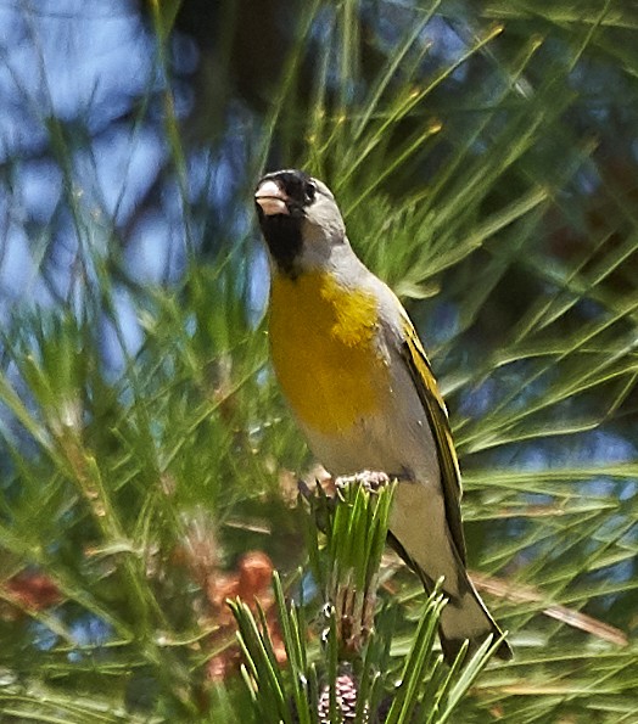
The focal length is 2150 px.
**Question:** What's the range from the camera to the bird near <368, 388>, in millimetres? Roughly is fine. Just the number.
**Answer:** 457

**Question:** the depth at point <345, 527>, in millimetres? Roughly is fine. Just the number.
**Answer:** 322

**Question:** Where along the depth axis is point <138, 1>, counting from the camera, in millimetres? Roughly is fine. Just the number.
**Answer:** 539

**Question:** Find the depth of point <77, 318>. (Unit: millimetres) Roughly is fine. Just the number.
**Answer:** 363

